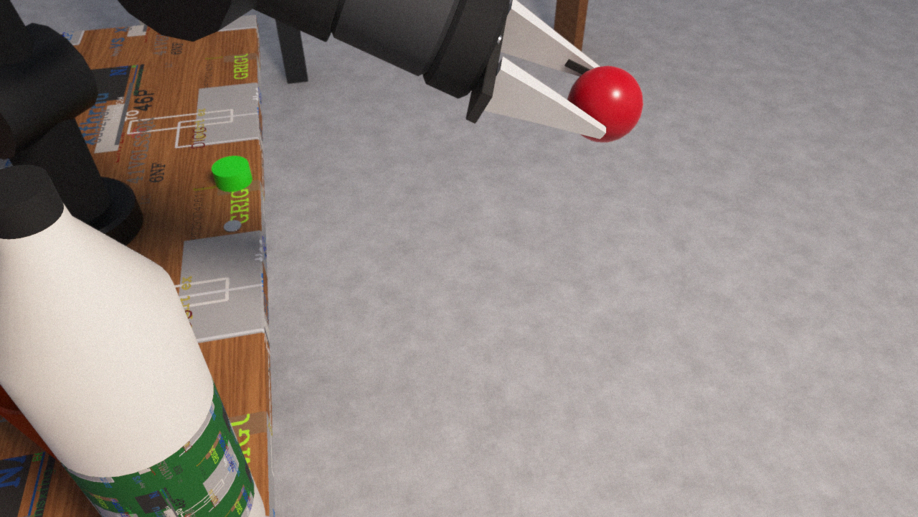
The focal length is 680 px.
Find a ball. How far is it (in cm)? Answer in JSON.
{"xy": [609, 100], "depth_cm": 36.9}
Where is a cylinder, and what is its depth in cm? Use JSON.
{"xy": [232, 174], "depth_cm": 77.2}
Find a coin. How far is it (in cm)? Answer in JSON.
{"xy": [232, 226], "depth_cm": 73.5}
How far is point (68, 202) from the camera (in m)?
0.666
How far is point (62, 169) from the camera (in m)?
0.644
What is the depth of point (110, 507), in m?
0.379
